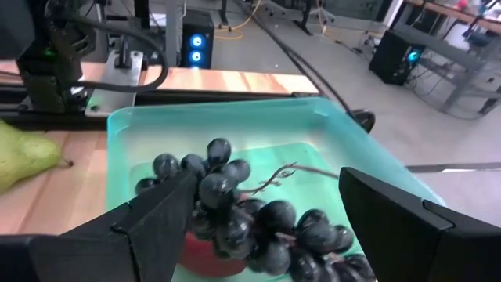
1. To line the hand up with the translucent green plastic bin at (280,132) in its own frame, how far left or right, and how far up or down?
The alignment correction needed for the translucent green plastic bin at (280,132) in the end effector's frame is 3.1 centimeters right and 5.6 centimeters down.
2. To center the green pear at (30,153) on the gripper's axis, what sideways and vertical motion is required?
The alignment correction needed for the green pear at (30,153) in gripper coordinates is 20.3 centimeters left and 3.3 centimeters down.
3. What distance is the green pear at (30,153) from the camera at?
Its depth is about 22.1 centimeters.
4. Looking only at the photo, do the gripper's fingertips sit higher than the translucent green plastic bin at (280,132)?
No.
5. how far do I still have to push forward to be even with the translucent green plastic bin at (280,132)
22.6 centimeters ahead.
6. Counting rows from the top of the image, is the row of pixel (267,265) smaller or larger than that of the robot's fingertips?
The row number is larger for pixel (267,265).
